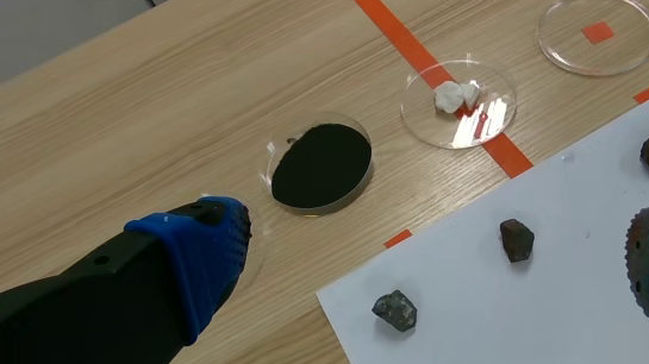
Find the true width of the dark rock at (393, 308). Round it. 2 cm
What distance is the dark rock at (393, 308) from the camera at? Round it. 28 cm
